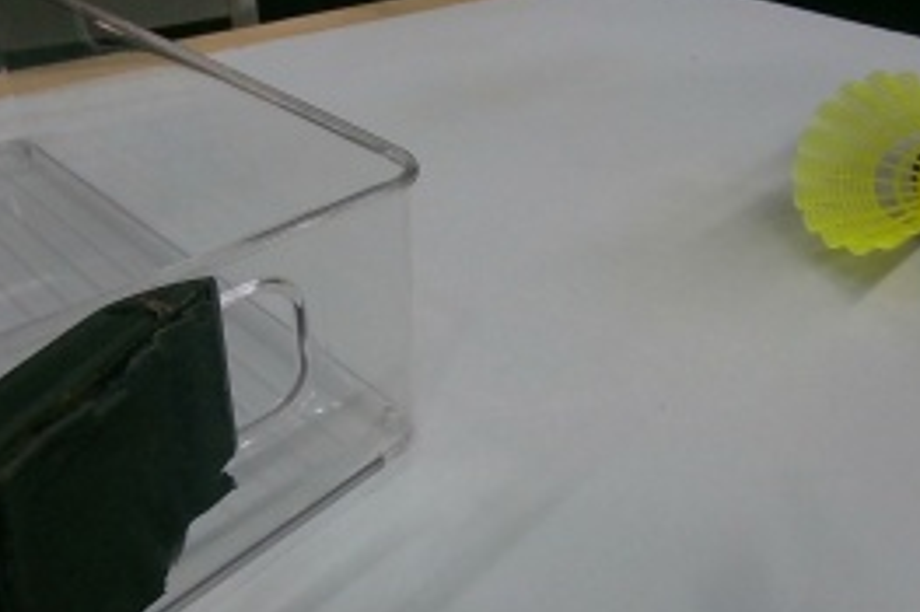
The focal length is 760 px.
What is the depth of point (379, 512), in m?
0.182
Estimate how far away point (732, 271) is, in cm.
28.2
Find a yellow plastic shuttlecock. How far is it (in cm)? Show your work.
Pixel: (883, 162)
Opposite edges: (840, 89), (915, 239)
Apparent size = √((915 − 840)² + (239 − 89)²) = 168 px
Actual size ≈ 6.2 cm
Depth = focal length × actual size ÷ apparent size = 760 × 6.2 ÷ 168 = 28.0 cm
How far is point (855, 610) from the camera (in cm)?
16.9
